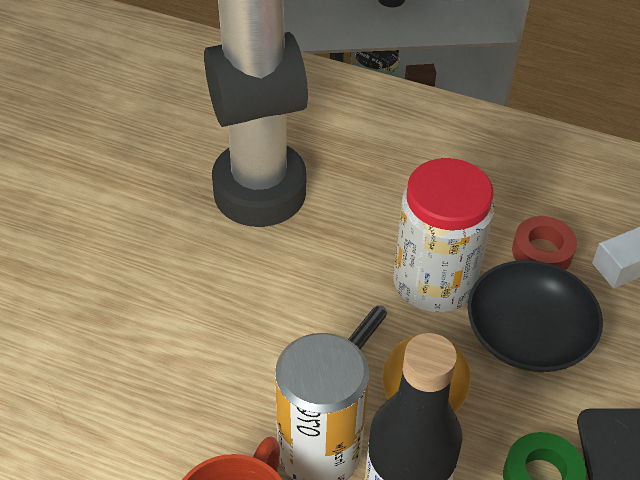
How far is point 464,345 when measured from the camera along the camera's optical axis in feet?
2.88

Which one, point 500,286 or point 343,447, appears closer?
point 343,447

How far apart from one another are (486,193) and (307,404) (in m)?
0.24

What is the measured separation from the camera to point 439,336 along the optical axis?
60.3 centimetres

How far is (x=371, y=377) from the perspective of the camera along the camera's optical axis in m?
0.85

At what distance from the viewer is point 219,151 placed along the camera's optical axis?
1021mm

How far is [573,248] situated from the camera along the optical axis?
0.92m

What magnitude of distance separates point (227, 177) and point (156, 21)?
290 millimetres

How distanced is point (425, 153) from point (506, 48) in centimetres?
86.5

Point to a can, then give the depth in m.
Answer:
(321, 407), 0.698 m

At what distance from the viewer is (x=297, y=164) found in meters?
0.96

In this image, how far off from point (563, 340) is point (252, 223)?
0.30m

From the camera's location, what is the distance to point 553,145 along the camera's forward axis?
1.03 metres

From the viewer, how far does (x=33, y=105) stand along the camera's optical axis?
1058 millimetres

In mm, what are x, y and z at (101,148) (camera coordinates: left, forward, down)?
(218, 1020, -91)

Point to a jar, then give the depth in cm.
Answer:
(442, 234), 81.5 cm

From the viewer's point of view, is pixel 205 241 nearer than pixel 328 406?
No

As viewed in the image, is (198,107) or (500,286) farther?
(198,107)

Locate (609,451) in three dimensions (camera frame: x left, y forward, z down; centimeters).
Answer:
(-22.8, 80.6, 16.6)
